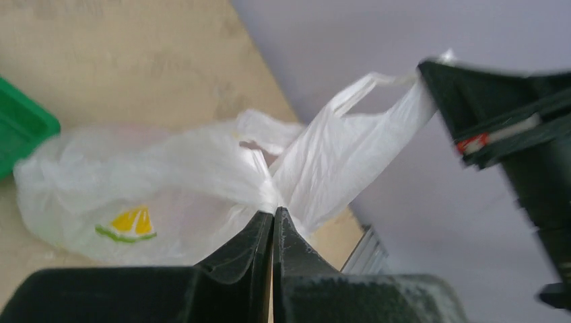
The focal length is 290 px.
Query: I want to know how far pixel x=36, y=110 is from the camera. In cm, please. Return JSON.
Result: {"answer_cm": 30.7}
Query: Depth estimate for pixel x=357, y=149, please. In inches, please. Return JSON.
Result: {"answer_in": 10.3}
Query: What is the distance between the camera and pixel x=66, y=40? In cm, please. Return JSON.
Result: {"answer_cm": 39.8}
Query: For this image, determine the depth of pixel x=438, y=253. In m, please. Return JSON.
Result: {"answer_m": 0.639}
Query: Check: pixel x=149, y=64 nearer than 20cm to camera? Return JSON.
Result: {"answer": false}
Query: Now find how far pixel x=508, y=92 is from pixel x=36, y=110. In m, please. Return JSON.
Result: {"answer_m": 0.445}
